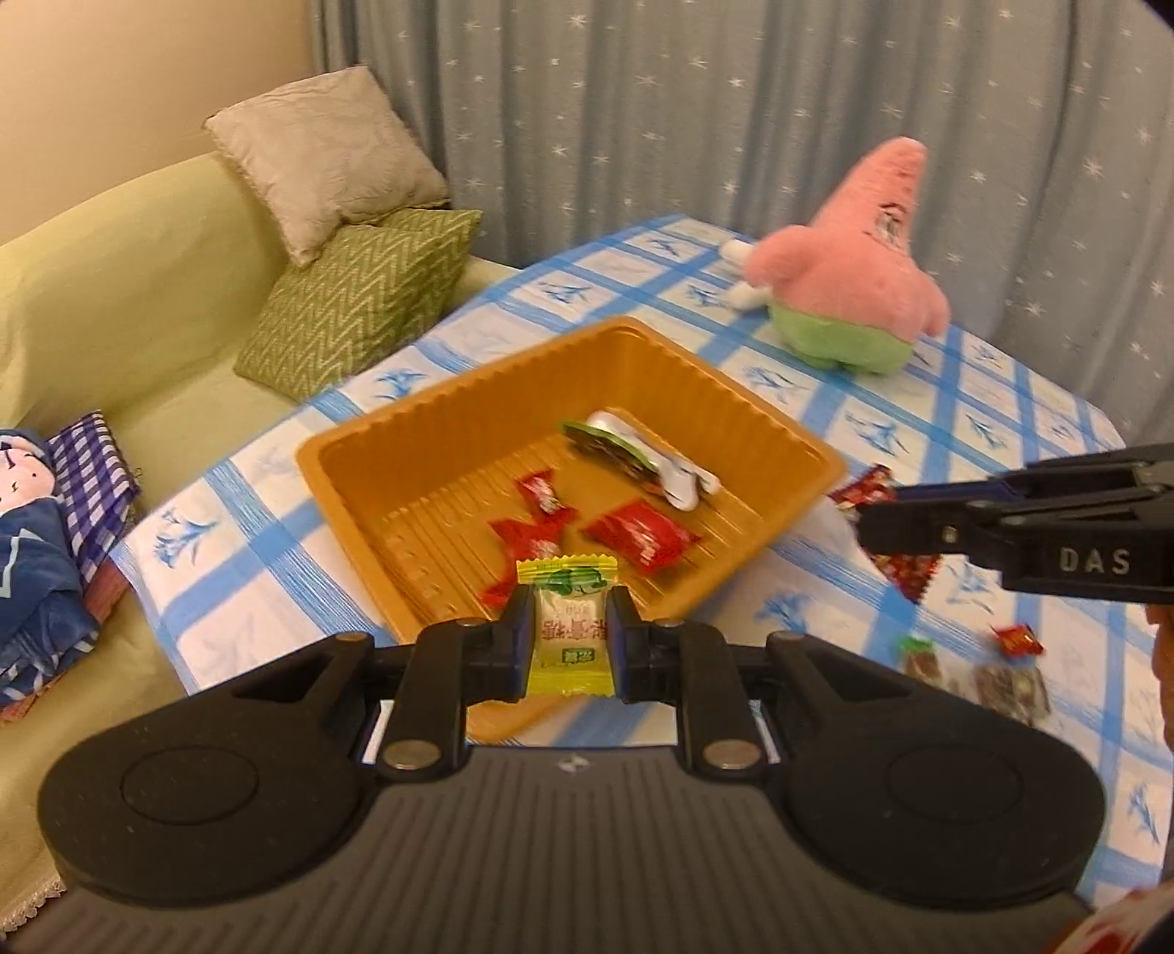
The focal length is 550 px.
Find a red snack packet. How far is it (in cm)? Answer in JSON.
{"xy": [637, 531], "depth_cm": 31.6}
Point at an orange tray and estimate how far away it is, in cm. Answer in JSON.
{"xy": [409, 481], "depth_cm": 35.0}
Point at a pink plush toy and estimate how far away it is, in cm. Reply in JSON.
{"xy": [845, 293], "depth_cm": 42.8}
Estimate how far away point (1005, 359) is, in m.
0.586
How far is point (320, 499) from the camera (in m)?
0.273
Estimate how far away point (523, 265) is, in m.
1.219
